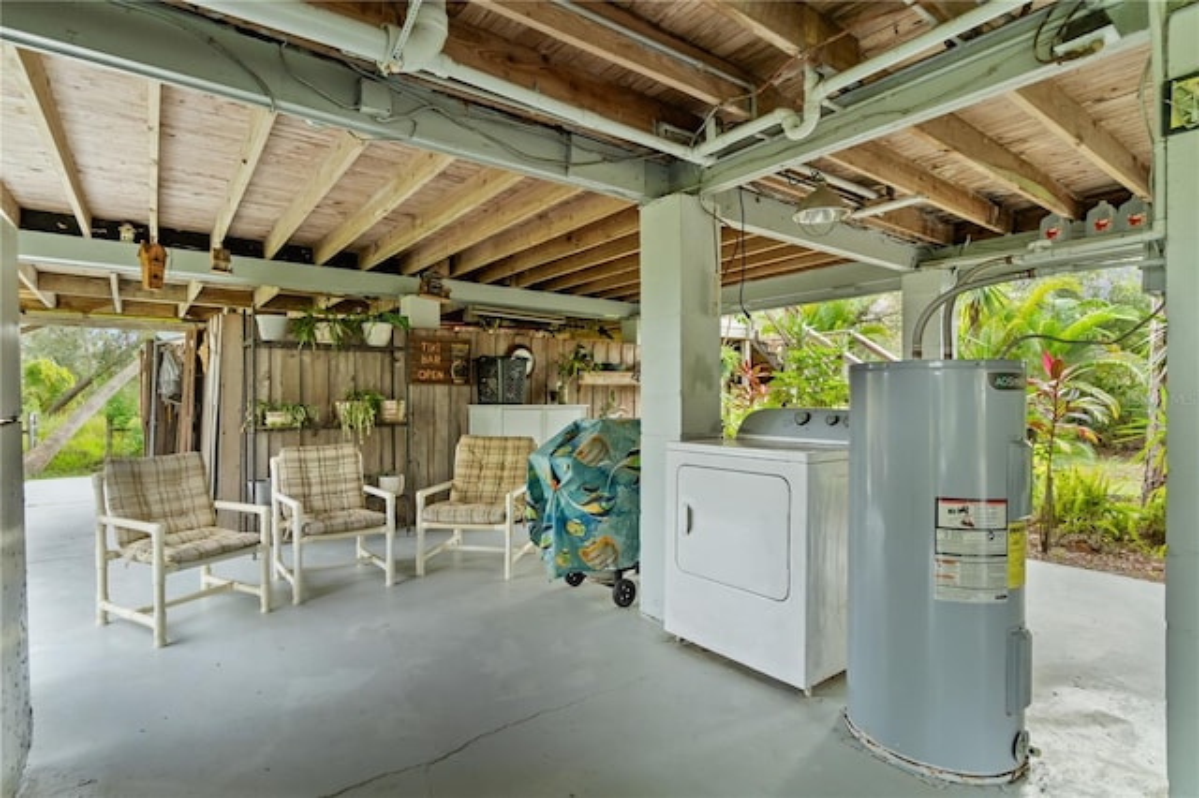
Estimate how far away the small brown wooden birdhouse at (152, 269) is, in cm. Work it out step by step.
Endpoints: (151, 241), (151, 290)
Actual span: about 35.9 cm
Apparent span = 290 - 241 = 49 px
Focal length: about 600 px
Depth = focal length * actual span / apparent span = 600 * 35.9 / 49 = 439.6 cm
